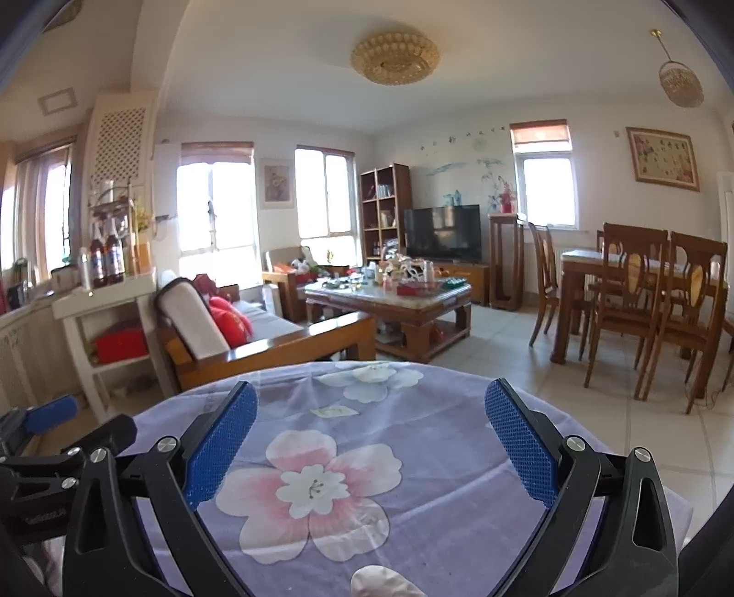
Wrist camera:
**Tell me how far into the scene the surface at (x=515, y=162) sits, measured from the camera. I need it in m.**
2.91

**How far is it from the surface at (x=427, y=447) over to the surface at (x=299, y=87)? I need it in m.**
3.47

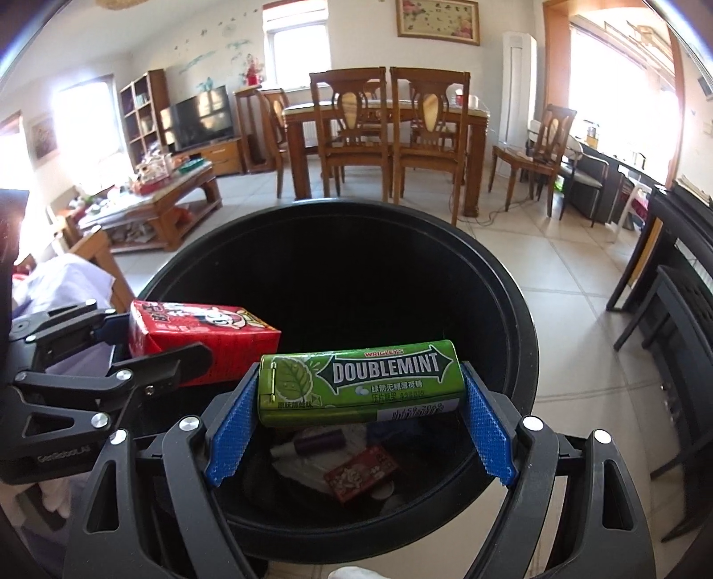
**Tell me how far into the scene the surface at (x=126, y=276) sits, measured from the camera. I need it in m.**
1.50

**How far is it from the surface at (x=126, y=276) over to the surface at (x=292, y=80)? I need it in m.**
2.91

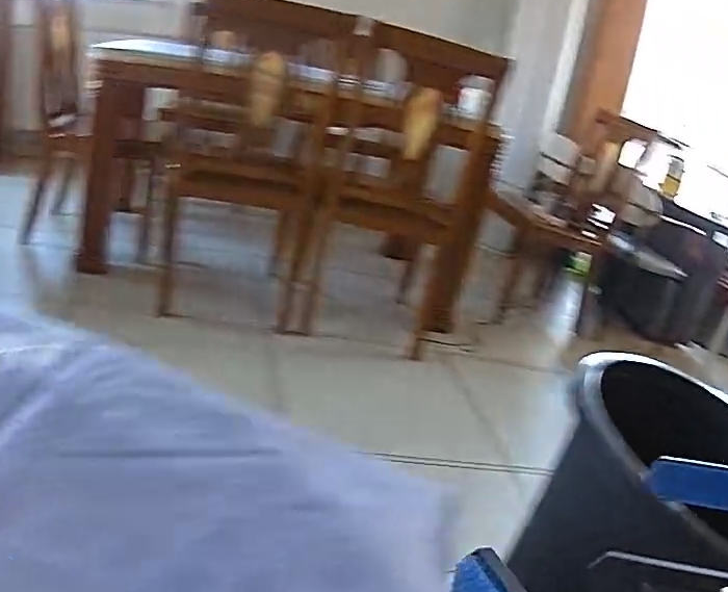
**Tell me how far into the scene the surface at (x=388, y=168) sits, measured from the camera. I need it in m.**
1.98

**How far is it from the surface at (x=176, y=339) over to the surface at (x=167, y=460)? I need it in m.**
1.58

